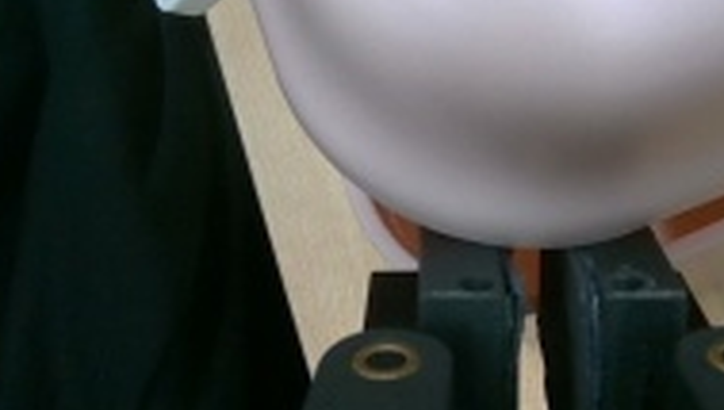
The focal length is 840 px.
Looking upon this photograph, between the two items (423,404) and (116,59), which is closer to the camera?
(423,404)

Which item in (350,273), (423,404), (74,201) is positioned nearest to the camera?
(423,404)

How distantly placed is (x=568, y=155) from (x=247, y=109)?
0.666 ft

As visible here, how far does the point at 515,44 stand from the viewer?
0.07 meters

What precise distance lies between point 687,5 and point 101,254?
9.13 inches

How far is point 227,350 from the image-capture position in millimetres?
269

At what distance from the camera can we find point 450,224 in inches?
3.30

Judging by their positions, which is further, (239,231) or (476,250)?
(239,231)

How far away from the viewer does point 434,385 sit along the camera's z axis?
68 mm

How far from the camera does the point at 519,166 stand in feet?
0.25

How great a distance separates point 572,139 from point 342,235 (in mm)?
181

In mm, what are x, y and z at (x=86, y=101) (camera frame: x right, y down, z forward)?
(-89, -34, 281)

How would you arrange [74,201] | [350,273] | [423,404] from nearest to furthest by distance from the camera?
[423,404]
[350,273]
[74,201]

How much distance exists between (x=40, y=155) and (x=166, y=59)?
5.2cm

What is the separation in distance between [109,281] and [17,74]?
78 millimetres

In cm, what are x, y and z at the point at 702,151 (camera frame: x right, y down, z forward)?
(3.3, -0.5, 7.8)

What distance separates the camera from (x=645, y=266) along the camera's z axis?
78mm

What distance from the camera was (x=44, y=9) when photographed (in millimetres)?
296

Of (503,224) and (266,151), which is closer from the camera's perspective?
(503,224)

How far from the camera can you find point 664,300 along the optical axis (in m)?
0.07

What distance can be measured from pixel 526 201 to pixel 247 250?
0.702 ft

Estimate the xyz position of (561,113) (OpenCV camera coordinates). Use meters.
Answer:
(0.017, -0.008, 0.071)

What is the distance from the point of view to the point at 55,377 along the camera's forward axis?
26.3 centimetres
